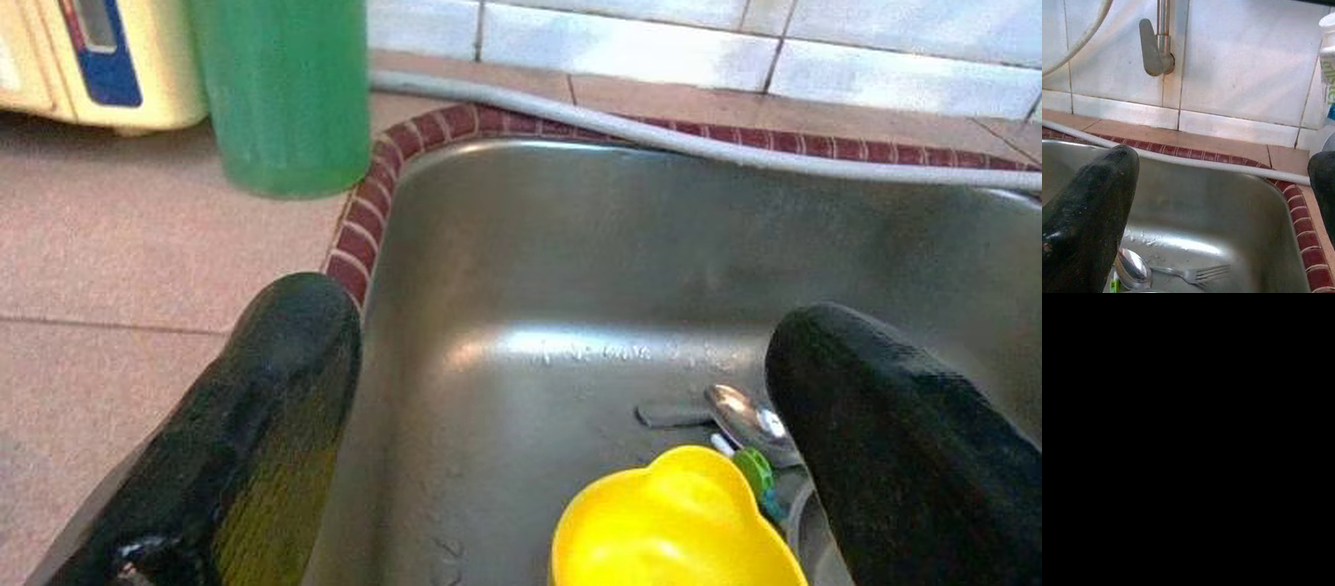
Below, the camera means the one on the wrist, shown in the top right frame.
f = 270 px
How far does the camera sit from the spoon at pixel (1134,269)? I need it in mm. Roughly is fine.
369 millimetres.
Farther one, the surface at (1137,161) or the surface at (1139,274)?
My answer is the surface at (1139,274).
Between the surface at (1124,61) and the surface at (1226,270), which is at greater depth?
My answer is the surface at (1124,61).
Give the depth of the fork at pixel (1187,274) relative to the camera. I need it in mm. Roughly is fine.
Roughly 370 millimetres from the viewpoint.
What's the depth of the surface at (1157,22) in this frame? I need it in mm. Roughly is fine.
I'd estimate 363 millimetres.
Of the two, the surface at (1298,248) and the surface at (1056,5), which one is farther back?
The surface at (1056,5), I'd say.
